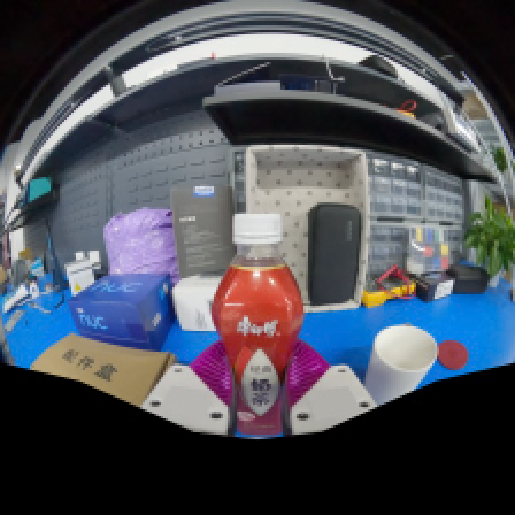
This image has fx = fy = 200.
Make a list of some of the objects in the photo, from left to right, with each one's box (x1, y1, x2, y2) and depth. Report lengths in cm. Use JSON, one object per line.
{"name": "blue box", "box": [69, 274, 175, 352], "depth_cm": 25.9}
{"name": "purple plastic bag", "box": [103, 207, 179, 285], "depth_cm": 41.7}
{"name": "gray box", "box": [170, 184, 235, 278], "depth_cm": 41.3}
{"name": "white box", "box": [172, 274, 221, 331], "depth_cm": 35.9}
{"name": "black case", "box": [308, 205, 361, 306], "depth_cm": 37.8}
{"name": "white cup", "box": [363, 326, 437, 405], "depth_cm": 19.2}

